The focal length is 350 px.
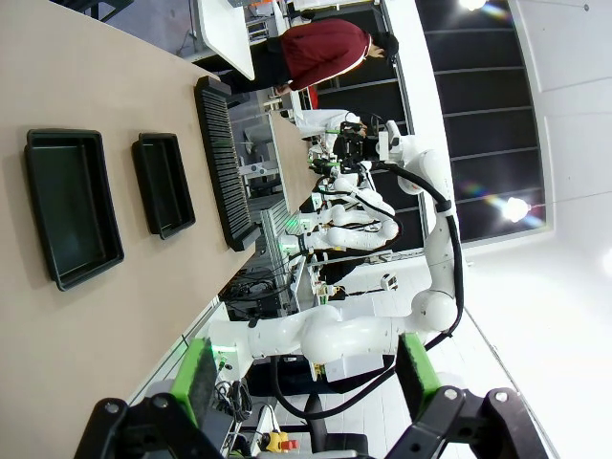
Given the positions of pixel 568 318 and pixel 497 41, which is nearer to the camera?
pixel 568 318

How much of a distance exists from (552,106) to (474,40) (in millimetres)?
1563

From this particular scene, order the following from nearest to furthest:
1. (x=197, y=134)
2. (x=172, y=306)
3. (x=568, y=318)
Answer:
(x=172, y=306), (x=197, y=134), (x=568, y=318)

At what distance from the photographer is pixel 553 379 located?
239.7 centimetres

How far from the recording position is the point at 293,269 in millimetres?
2107

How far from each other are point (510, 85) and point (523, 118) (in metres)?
0.557

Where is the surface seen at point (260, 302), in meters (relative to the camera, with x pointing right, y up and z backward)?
(-0.260, -0.446, -2.321)

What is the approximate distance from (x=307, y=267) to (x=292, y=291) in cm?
34.5

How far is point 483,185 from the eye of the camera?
15.932ft

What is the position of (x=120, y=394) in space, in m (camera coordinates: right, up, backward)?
(-0.265, -0.233, -0.430)

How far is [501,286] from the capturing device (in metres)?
3.986

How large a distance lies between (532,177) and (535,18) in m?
2.584

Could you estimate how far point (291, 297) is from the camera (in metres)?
2.127

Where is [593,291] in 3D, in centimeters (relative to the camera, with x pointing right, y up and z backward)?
(356.7, -65.7, -308.4)

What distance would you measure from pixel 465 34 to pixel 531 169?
2.374m

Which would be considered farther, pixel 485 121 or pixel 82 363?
pixel 485 121

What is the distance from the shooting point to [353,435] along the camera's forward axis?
2010 millimetres

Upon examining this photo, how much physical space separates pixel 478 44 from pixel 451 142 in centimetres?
170.4

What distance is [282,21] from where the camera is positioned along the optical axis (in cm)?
287.7

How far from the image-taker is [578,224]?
3856 mm

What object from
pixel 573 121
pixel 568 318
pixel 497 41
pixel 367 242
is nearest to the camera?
pixel 367 242

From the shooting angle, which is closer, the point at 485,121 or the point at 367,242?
the point at 367,242

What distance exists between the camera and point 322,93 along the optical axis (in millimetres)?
4937
